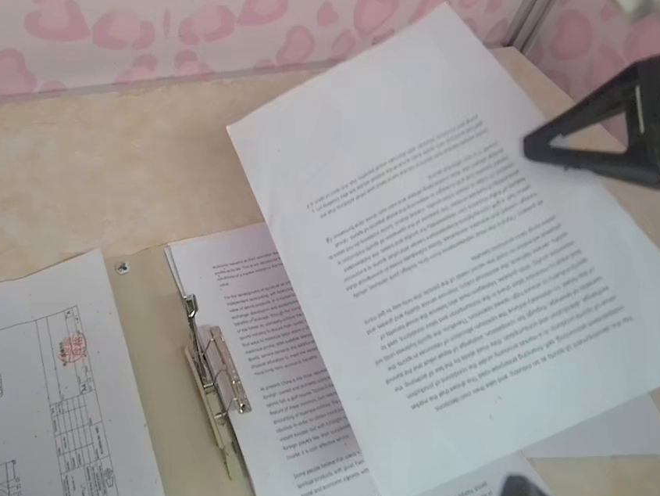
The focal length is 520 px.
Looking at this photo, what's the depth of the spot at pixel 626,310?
Roughly 34.9 centimeters
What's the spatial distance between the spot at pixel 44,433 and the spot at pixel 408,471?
Roughly 25.0 centimeters
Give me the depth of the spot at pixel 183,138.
Roughly 57.5 centimeters
